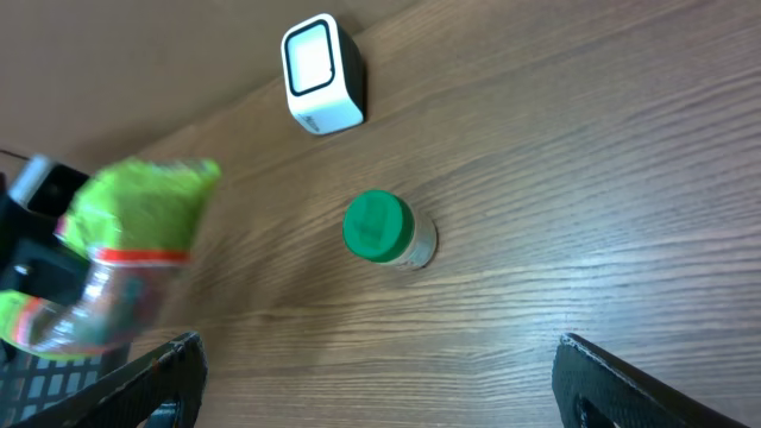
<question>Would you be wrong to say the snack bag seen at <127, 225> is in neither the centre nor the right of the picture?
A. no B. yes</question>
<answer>A.</answer>
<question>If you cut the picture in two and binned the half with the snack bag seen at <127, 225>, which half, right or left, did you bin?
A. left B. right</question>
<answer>A.</answer>
